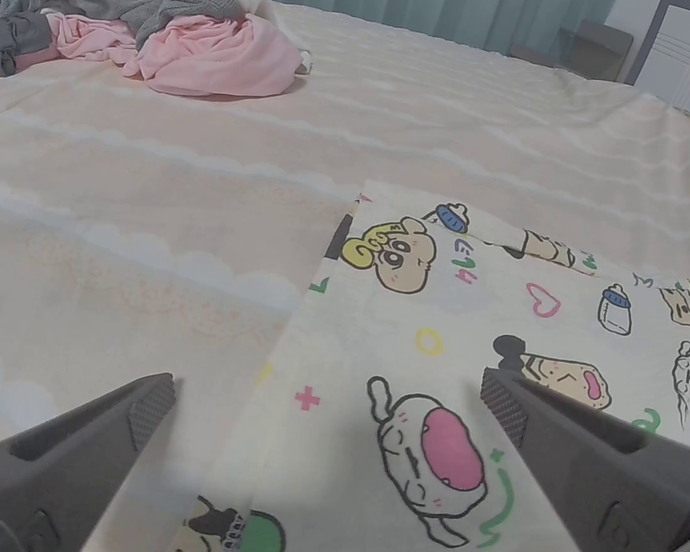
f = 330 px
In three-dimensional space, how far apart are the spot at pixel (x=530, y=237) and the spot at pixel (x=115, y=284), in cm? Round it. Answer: 21 centimeters.
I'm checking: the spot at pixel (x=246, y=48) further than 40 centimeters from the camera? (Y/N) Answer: N.
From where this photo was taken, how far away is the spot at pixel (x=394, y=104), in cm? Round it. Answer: 30 centimeters.
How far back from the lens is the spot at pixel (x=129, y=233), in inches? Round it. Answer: 5 inches.
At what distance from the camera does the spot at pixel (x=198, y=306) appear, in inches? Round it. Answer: 5 inches.
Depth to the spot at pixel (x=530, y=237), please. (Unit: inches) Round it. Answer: 7 inches.
